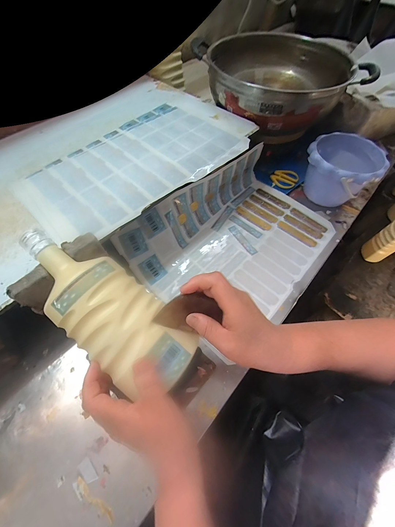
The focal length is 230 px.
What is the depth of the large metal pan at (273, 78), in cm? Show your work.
Edge pixels: (209, 90), (380, 70)
True size ≈ 40.8 cm
Apparent size = sqrt((380 - 209)^2 + (90 - 70)^2) = 172 px
Distance = focal length * true size / apparent size = 230 * 40.8 / 172 = 54.6 cm
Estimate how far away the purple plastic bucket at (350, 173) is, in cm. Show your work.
Edge pixels: (307, 167), (389, 167)
True size ≈ 19.1 cm
Apparent size = 389 - 307 = 82 px
Distance = focal length * true size / apparent size = 230 * 19.1 / 82 = 53.6 cm
